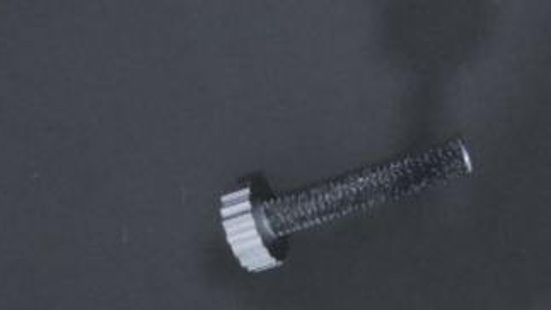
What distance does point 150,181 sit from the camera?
0.881 feet

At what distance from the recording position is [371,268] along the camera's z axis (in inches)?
10.36

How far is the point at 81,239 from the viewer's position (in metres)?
0.285

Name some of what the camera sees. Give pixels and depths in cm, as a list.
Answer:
- bolt (266,220): 23.6 cm

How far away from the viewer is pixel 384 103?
0.778 ft
